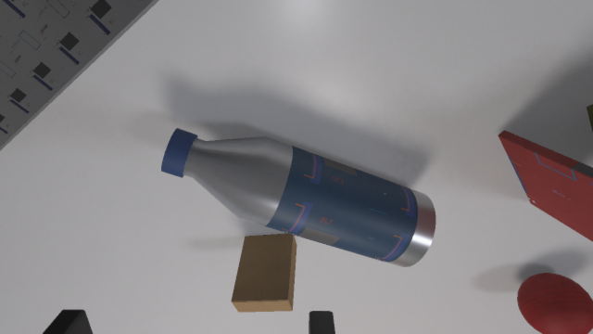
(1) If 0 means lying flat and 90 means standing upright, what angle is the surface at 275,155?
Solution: 81 degrees
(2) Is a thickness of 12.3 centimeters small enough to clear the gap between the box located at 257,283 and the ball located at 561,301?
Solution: Yes
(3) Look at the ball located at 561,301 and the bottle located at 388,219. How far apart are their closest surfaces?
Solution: 16.6 centimeters
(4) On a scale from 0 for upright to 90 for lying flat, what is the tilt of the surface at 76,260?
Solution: 90 degrees
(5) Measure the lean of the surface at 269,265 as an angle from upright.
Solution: 0 degrees
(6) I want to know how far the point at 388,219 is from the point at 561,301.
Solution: 21.5 centimeters
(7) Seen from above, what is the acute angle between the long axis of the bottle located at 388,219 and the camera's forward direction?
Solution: 71 degrees
